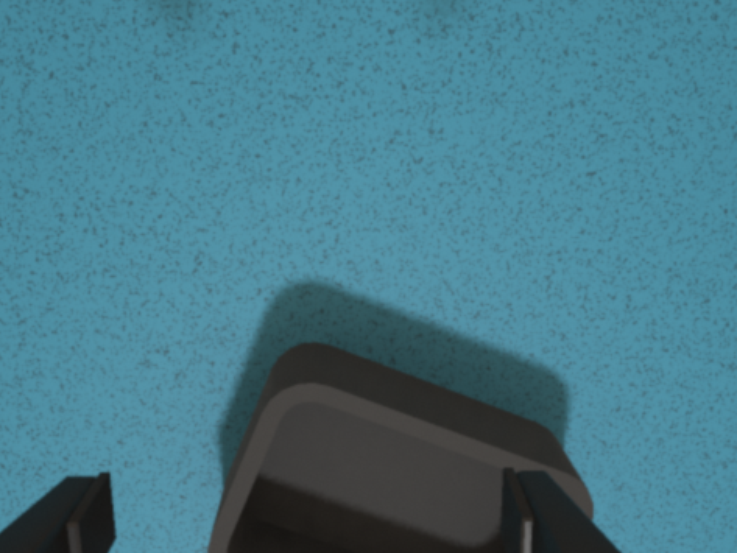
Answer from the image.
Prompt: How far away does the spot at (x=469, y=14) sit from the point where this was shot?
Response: 24.6 cm

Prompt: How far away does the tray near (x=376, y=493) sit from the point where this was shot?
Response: 29.4 cm

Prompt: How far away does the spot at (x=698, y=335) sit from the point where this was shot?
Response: 28.4 cm

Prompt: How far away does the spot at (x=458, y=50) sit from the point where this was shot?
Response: 24.9 cm

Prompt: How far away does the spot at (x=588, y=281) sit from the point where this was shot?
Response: 27.6 cm

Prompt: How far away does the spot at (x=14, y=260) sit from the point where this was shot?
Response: 26.3 cm

